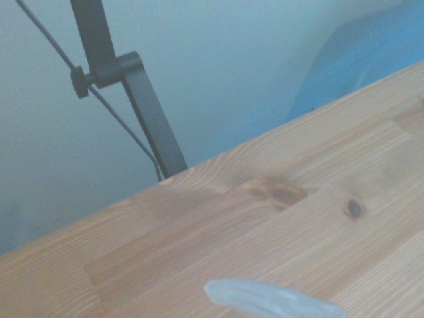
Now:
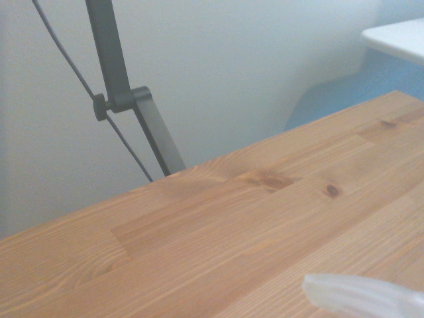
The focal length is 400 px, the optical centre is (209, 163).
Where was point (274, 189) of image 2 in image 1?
[284, 206]
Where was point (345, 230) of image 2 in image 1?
[365, 270]
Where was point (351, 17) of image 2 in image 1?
out of view
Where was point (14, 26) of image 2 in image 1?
out of view
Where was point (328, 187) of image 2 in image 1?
[350, 203]
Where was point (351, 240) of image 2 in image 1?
[371, 286]
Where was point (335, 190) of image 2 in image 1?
[358, 208]
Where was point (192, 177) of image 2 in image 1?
[186, 186]
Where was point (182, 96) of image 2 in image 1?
[187, 43]
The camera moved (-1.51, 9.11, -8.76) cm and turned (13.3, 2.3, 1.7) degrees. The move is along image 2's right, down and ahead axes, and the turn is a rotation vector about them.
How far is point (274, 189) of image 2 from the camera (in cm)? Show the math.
In image 1: (284, 206)
Lens distortion: small
With the camera's turn undone = (284, 206) rotated by (-13.3, -2.3, -1.7) degrees = (274, 301)
Parallax in y = 301 − 189 = 112 px
Pixels from centre = 301 − 163 = 138 px
Depth = (focal length × move down − pixels from centre × move ahead) ÷ parallax = (400 × 9.11 − 138 × (-8.76)) ÷ 112 = (3644 − (-1208.88)) ÷ 112 = 4852.88 ÷ 112 = 43.3 cm
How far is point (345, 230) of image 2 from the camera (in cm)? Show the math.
In image 1: (365, 270)
Lens distortion: small
With the camera's turn undone = (365, 270) rotated by (-13.3, -2.3, -1.7) degrees = (365, 370)
Parallax in y = 370 − 230 = 140 px
Pixels from centre = 370 − 163 = 207 px
Depth = (focal length × move down − pixels from centre × move ahead) ÷ parallax = (400 × 9.11 − 207 × (-8.76)) ÷ 140 = (3644 − (-1813.32)) ÷ 140 = 5457.32 ÷ 140 = 39.0 cm
